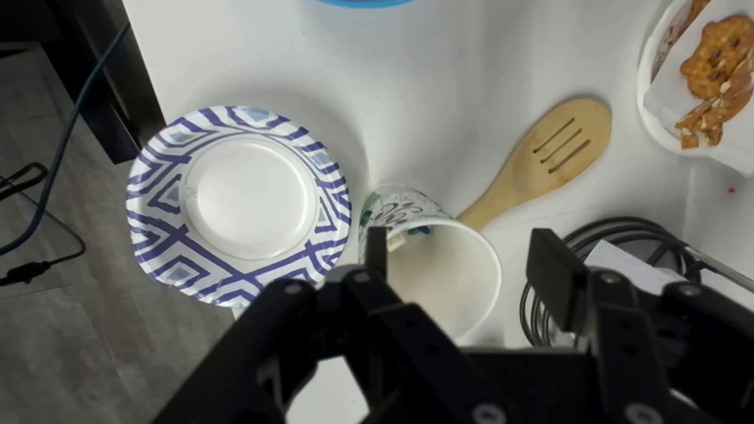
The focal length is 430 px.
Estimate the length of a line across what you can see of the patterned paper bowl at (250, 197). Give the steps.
Real size: about 14.6 cm
Edges: (129, 226), (345, 183)
Size in pixels = sqrt((345 - 129)^2 + (226 - 183)^2) = 220 px
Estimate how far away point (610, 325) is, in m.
0.10
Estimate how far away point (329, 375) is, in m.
0.42
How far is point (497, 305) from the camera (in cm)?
41.1
